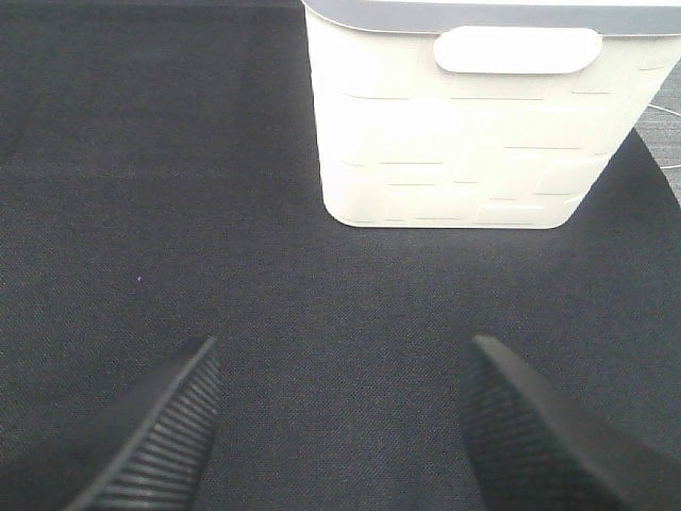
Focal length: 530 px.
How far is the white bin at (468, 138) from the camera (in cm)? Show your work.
Real size ~ 21.3 cm
Edges: (315, 114), (641, 114)
Size in pixels = 641 - 315 = 326 px
Distance = focal length * real size / size in pixels = 530 * 21.3 / 326 = 34.6 cm
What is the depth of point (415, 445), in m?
0.340
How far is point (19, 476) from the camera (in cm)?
7.3
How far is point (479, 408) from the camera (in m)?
0.112
